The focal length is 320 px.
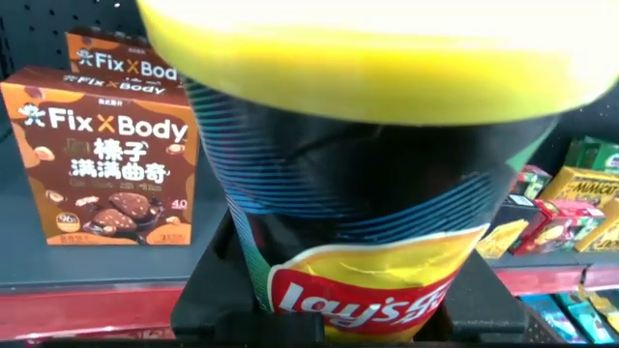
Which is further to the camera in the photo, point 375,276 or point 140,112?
point 140,112

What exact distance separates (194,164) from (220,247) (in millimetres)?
221

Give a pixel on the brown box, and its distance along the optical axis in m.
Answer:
(106, 154), 0.269 m

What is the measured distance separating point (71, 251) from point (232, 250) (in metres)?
0.31

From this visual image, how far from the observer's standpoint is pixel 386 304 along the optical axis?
64 mm

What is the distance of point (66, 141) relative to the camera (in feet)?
0.84

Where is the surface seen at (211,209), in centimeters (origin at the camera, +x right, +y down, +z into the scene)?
(-12.1, 4.5, 40.7)

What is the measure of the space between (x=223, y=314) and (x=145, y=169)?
0.818 ft

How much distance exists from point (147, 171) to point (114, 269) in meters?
0.11

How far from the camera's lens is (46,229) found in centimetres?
30.2

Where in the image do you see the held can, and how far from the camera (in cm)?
[388,193], 4.7 cm

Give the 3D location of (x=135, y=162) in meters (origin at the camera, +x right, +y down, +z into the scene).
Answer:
(-0.149, -0.009, 0.280)

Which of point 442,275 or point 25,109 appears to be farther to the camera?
point 25,109

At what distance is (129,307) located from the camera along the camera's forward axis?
0.997 ft

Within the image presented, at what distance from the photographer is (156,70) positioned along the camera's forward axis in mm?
366

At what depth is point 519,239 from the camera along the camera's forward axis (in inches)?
18.40

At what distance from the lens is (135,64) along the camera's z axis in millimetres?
359

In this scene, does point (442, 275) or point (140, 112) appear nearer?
point (442, 275)

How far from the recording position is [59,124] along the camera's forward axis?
24.7 centimetres
